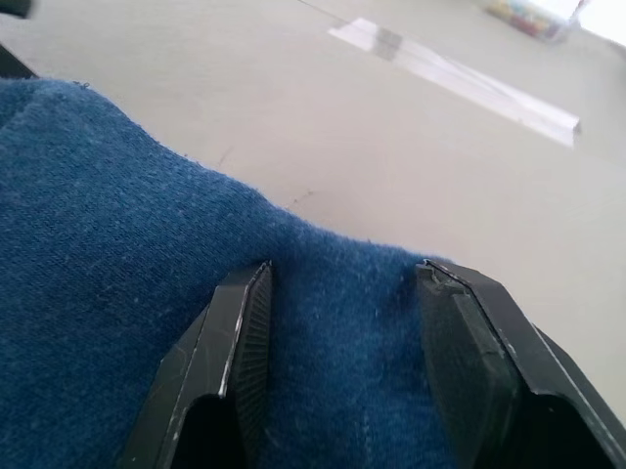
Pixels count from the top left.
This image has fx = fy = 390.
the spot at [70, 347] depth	7.8 cm
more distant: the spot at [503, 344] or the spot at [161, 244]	The spot at [161, 244]
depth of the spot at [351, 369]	8.6 cm
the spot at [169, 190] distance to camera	9.4 cm
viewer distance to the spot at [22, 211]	8.5 cm
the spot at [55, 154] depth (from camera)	9.2 cm
